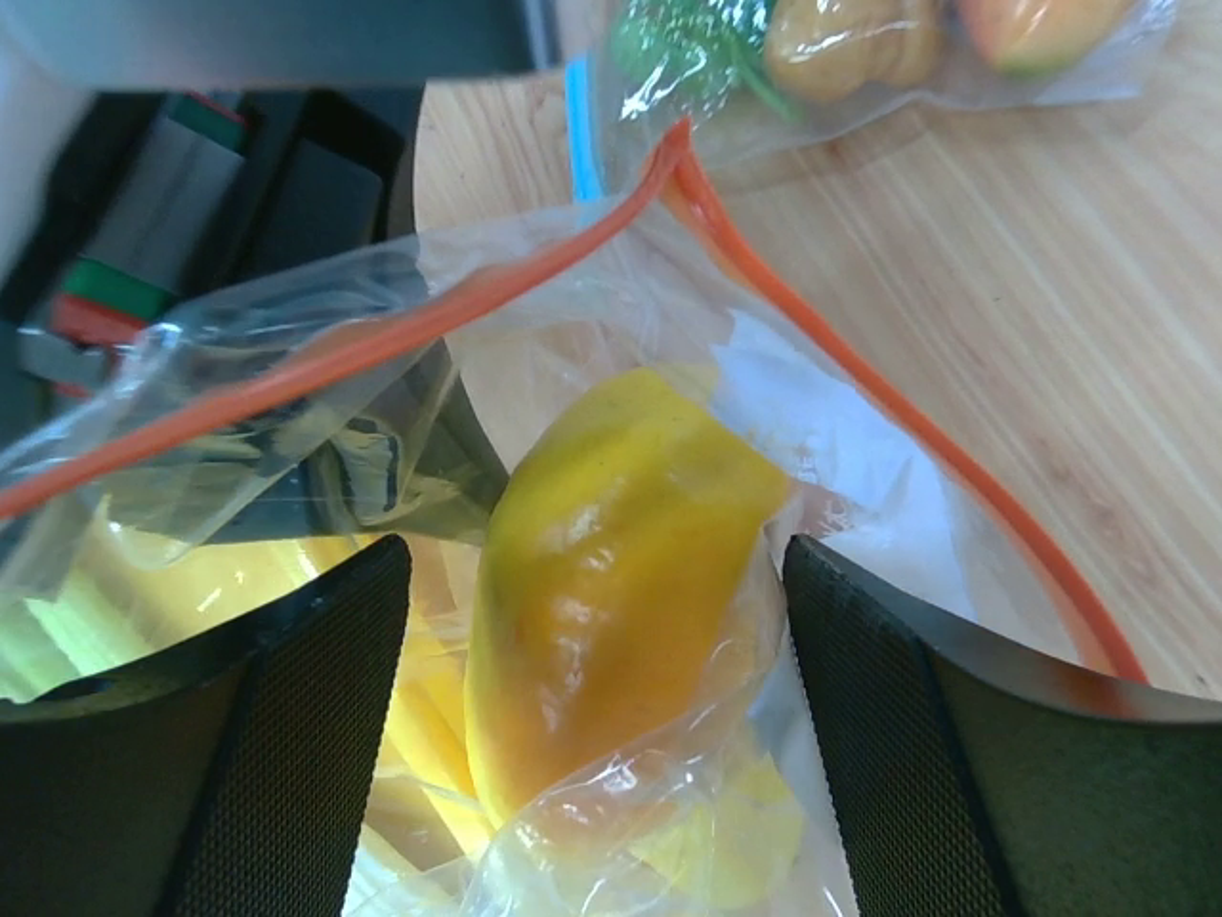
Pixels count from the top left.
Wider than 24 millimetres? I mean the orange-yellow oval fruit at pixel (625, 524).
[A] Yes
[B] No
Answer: [A] Yes
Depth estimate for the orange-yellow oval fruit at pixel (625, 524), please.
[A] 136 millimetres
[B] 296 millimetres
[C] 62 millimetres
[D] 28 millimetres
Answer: [A] 136 millimetres
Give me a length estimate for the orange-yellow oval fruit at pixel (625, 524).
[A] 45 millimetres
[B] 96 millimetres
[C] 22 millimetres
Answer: [B] 96 millimetres
